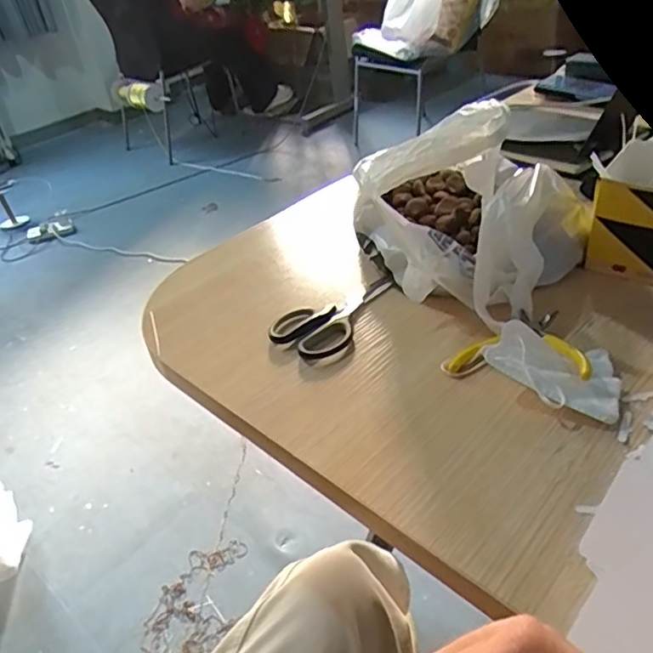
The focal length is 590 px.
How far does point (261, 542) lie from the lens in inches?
48.76

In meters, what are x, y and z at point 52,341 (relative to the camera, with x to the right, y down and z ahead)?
(-0.922, 0.050, 1.997)

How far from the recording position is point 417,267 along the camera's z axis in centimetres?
55.3

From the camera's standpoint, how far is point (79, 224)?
2592 millimetres

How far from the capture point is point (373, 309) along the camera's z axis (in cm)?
58.8

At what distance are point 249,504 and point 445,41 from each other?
221.4cm

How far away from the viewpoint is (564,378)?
0.456 metres

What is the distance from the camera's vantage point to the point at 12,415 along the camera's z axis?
1.692 meters

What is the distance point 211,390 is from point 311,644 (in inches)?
9.22

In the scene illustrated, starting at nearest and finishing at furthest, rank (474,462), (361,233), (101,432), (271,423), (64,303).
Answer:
1. (474,462)
2. (271,423)
3. (361,233)
4. (101,432)
5. (64,303)

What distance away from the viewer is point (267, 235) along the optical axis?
0.730m

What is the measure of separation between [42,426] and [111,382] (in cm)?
22.5

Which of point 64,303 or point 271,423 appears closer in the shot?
point 271,423

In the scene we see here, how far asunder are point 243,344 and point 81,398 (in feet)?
4.455

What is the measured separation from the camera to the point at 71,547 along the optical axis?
1.303 metres

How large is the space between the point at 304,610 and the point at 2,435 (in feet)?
4.601

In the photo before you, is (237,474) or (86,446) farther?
(86,446)

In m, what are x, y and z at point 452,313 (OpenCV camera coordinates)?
(0.121, -0.013, 0.568)

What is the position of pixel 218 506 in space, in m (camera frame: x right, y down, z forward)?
(-0.244, 0.404, 1.334)

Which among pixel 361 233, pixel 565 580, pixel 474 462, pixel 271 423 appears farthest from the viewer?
pixel 361 233

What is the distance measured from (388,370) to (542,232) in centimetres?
21.5

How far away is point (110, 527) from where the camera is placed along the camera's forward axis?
133.5 cm

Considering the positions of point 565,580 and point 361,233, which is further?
point 361,233
